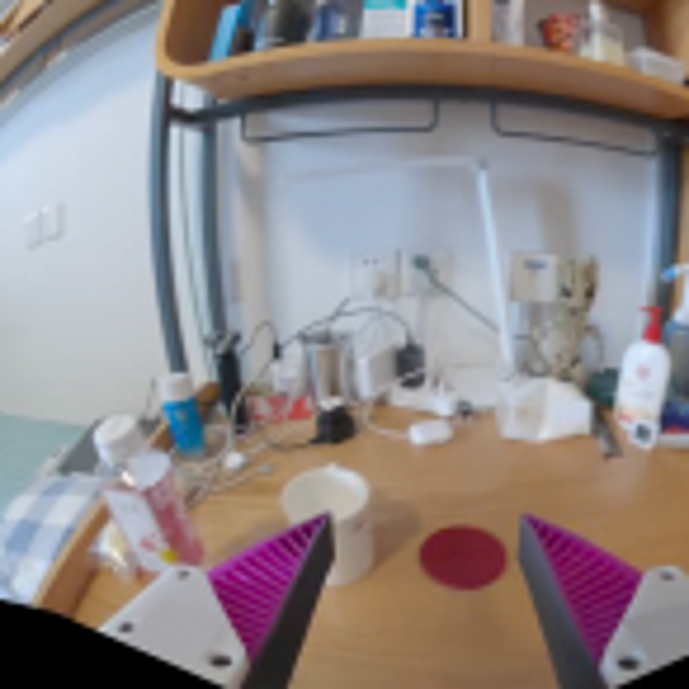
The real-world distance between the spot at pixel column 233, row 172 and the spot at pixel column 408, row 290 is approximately 384 millimeters.
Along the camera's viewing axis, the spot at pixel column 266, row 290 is 742 millimeters out.
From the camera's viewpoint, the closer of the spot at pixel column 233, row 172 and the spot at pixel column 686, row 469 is the spot at pixel column 686, row 469.
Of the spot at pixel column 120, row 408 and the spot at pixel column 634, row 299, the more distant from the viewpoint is the spot at pixel column 120, row 408.
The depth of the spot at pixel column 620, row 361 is 682 millimeters.
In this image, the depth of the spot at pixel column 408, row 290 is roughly 701 millimeters.
